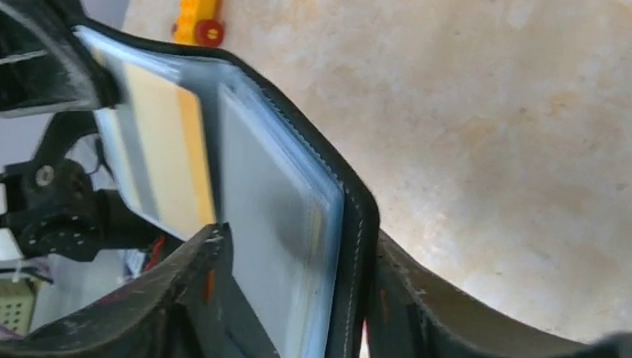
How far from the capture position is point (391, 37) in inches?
12.94

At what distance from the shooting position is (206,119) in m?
0.169

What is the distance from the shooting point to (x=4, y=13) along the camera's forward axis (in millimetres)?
203

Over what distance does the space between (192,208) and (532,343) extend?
0.520ft

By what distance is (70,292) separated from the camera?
0.719m

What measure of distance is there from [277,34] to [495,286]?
0.268 m

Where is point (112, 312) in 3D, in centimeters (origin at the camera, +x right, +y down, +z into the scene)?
(-3.4, 2.2, 8.1)

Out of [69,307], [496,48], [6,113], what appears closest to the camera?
[6,113]

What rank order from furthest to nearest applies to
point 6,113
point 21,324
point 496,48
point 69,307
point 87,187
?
point 21,324 → point 69,307 → point 87,187 → point 496,48 → point 6,113

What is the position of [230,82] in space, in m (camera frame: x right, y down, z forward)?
(-0.027, -0.030, 0.153)

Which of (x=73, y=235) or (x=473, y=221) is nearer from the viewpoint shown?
(x=473, y=221)

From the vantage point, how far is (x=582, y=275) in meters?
0.238

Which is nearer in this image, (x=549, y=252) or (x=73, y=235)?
(x=549, y=252)

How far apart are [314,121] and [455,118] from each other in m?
0.119

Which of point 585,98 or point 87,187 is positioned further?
point 87,187

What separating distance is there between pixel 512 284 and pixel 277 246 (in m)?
0.159

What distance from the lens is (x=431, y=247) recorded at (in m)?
0.298

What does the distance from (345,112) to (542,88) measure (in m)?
0.138

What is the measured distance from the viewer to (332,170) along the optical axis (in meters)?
0.124

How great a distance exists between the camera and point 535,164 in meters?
0.257

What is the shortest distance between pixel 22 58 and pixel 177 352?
0.586 feet

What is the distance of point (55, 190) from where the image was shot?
43.0 centimetres

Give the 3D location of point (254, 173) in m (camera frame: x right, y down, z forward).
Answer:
(-0.020, -0.002, 0.157)
